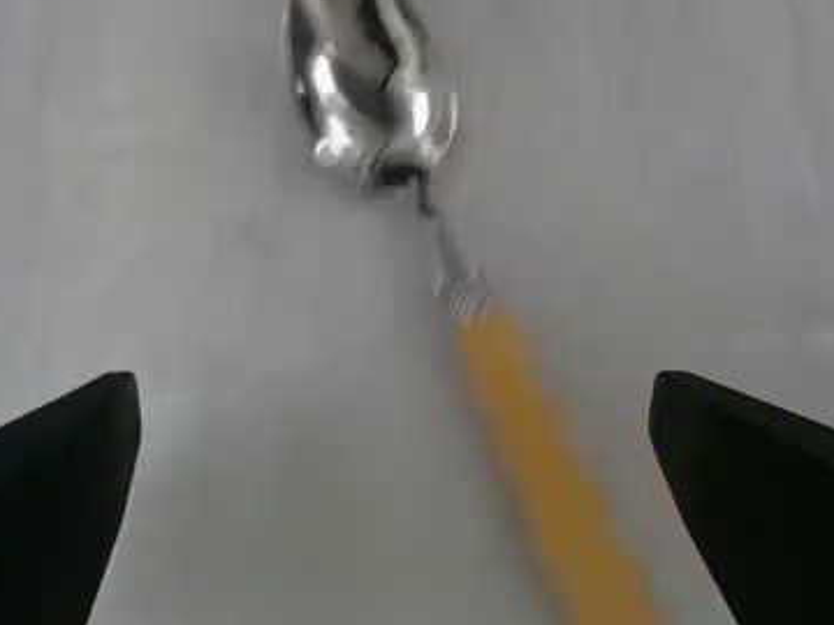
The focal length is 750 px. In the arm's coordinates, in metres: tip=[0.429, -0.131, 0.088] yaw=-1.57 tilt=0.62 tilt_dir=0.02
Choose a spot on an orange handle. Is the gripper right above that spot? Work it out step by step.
Orange handle: at (601, 589)
Where the gripper would land: (373, 441)
Error right in the picture ≈ 0.057 m
Error up in the picture ≈ -0.037 m
Picture right, in the arm's axes = (cos(yaw), sin(yaw)) = (cos(-1.57), sin(-1.57)) = (0.001, -1.000)
Picture up, in the arm's axes = (-sin(yaw), cos(yaw)) = (1.000, 0.001)
Move = error right × picture right + error up × picture up = 0.057 × (0.001, -1.000) + (-0.037) × (1.000, 0.001) = (-0.037, -0.057) m
Goal = tip + move = (0.429, -0.131) + (-0.037, -0.057) = (0.392, -0.188) m
Distance to move = √((-0.037)² + (-0.057)²) = 0.068 m
Lined up (within 0.02 m)? 0.068 ≥ 0.02, so no
